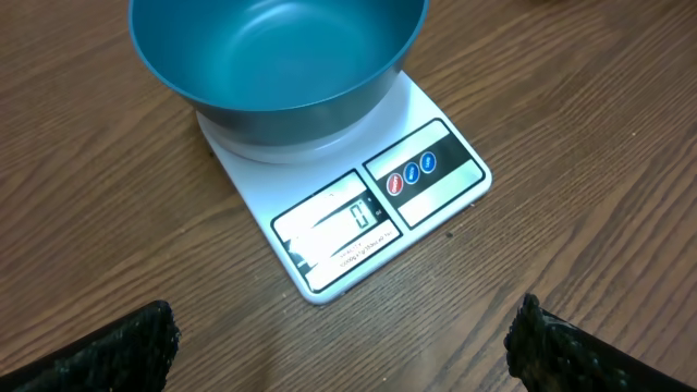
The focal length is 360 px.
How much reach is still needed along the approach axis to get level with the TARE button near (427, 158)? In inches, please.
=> 6.4 inches more.
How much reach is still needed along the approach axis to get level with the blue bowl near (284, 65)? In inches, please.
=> 8.1 inches more.
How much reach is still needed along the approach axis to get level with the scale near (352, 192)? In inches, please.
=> 5.6 inches more.
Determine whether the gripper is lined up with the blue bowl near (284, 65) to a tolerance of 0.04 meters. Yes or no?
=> no
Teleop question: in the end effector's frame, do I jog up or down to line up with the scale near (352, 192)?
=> It's down.
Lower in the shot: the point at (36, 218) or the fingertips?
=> The fingertips are lower in the shot.
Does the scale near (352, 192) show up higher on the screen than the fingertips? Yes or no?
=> Yes.
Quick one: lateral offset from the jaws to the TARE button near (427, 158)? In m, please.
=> Maybe 0.054 meters right.
